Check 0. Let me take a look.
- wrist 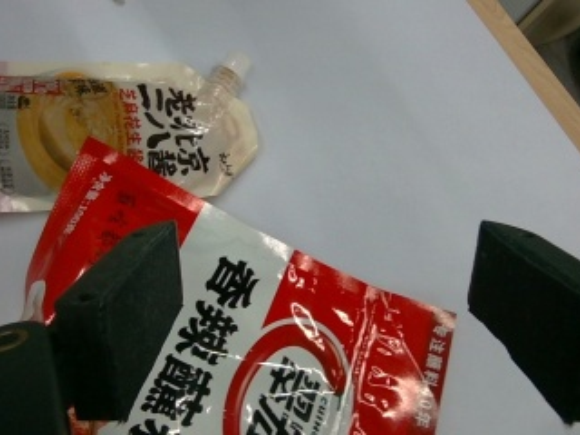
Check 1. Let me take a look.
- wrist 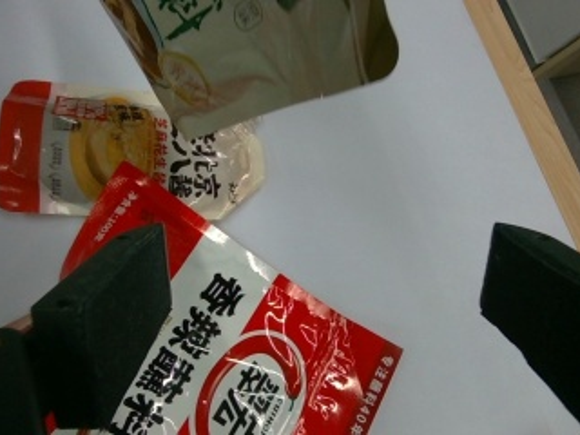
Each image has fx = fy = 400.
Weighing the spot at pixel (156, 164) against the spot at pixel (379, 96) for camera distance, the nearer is the spot at pixel (156, 164).
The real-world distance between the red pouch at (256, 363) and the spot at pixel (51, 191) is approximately 16 centimeters.
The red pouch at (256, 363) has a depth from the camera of 25 centimeters.
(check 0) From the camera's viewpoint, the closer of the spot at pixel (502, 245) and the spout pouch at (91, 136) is the spot at pixel (502, 245).
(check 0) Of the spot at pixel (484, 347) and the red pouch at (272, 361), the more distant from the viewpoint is the spot at pixel (484, 347).
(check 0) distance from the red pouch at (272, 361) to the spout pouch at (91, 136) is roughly 15 centimeters
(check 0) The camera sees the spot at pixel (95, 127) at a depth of 21 centimeters.
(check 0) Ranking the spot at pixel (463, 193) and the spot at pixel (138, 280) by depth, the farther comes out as the spot at pixel (463, 193).
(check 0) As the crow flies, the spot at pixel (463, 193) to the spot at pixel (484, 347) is 11 centimeters.
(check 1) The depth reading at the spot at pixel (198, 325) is 25 centimeters.
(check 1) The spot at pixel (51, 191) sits 23 centimeters from the camera.
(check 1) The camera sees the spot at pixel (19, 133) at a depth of 23 centimeters.
